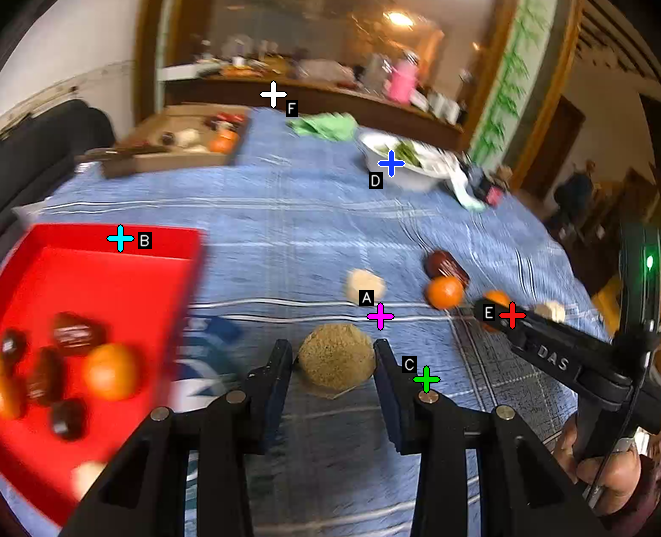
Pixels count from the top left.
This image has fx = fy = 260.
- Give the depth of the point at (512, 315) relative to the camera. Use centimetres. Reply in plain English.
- Roughly 14.4 cm from the viewpoint.
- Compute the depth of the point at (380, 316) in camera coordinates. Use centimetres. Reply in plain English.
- Maybe 20.4 cm.
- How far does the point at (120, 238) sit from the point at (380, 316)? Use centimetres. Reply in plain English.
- About 23.7 cm apart.
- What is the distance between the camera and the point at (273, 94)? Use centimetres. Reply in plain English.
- 72.0 cm from the camera.
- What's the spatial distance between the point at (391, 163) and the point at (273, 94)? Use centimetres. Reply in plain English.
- About 63.6 cm apart.
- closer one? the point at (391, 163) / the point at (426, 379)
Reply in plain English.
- The point at (426, 379) is in front.
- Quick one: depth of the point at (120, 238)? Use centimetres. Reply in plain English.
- Roughly 17.6 cm from the viewpoint.
